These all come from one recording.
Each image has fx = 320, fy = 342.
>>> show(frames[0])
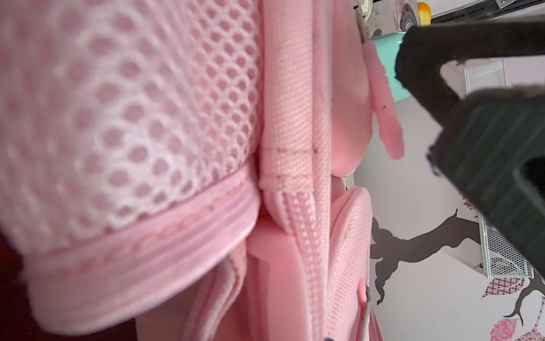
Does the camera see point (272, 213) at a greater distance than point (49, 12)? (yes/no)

yes

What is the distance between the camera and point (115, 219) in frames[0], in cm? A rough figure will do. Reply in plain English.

Looks like 4 centimetres.

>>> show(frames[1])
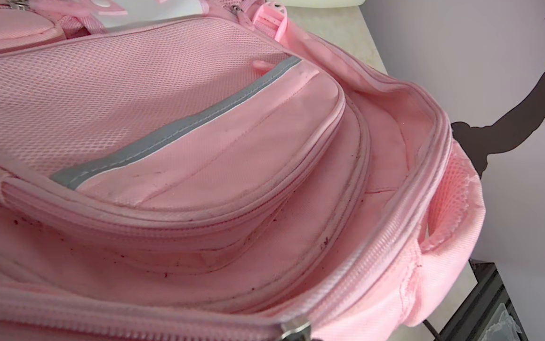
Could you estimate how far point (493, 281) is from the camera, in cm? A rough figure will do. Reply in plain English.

The camera is 58 centimetres from point (493, 281).

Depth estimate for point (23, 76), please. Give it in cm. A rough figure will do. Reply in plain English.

That's 17 centimetres.

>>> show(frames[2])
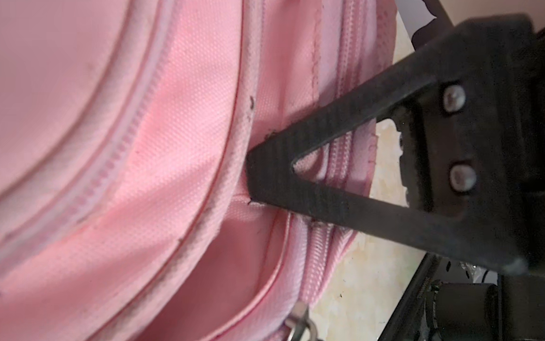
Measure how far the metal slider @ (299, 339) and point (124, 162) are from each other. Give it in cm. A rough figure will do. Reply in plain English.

That's roughly 6 centimetres.

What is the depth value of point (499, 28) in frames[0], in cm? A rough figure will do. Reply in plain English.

Maybe 9 centimetres.

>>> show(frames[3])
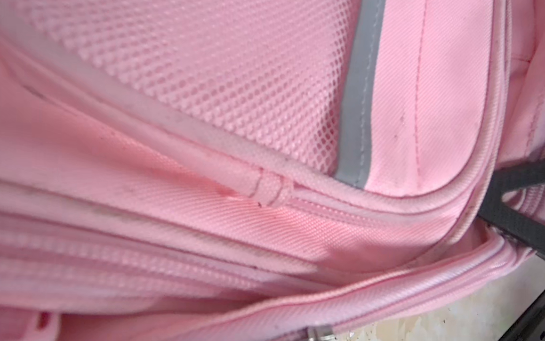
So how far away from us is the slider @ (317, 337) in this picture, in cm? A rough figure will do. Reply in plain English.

Around 8 centimetres.

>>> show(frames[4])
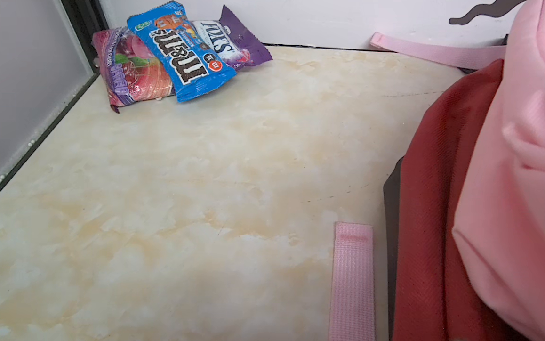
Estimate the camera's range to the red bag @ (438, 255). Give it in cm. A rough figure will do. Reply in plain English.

14 centimetres, roughly.

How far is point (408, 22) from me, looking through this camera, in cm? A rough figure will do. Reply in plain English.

I'd estimate 41 centimetres.

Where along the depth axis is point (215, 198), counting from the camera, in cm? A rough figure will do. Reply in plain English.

24 centimetres from the camera.

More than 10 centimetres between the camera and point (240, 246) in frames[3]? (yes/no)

no

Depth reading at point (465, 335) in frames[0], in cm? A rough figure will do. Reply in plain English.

It's about 63 centimetres away.

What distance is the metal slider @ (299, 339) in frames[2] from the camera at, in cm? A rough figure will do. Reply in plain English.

8 centimetres, roughly.

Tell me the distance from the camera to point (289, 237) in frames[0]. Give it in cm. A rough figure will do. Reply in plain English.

Somewhere near 6 centimetres.

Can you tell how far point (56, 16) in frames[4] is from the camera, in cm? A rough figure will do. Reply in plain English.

I'd estimate 39 centimetres.

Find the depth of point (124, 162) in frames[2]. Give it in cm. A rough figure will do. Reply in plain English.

That's 6 centimetres.

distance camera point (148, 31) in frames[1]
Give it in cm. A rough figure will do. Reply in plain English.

The depth is 22 centimetres.

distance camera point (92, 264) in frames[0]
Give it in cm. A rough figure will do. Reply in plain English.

Looks like 4 centimetres.

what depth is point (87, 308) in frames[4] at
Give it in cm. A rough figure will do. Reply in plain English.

19 centimetres, roughly.

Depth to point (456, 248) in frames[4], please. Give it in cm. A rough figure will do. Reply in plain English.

Roughly 14 centimetres from the viewpoint.

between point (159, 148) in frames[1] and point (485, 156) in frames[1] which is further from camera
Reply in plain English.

Point (485, 156) in frames[1] is deeper.

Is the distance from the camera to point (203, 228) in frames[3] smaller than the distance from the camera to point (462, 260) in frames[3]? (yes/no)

yes

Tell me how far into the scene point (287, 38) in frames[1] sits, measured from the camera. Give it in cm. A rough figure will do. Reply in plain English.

31 centimetres.

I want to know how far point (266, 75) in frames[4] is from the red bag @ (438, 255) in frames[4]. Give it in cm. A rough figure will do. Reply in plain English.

The distance is about 27 centimetres.

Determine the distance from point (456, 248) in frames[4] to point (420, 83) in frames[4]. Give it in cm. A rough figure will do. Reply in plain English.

About 25 centimetres, straight-line.

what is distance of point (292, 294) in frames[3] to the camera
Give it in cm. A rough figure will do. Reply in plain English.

Close to 8 centimetres.

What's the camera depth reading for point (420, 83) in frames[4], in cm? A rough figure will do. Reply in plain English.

That's 35 centimetres.

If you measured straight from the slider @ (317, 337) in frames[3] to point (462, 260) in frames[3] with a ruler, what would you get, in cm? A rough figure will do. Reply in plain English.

Somewhere around 7 centimetres.

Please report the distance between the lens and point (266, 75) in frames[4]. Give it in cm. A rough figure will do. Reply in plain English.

Somewhere near 36 centimetres.

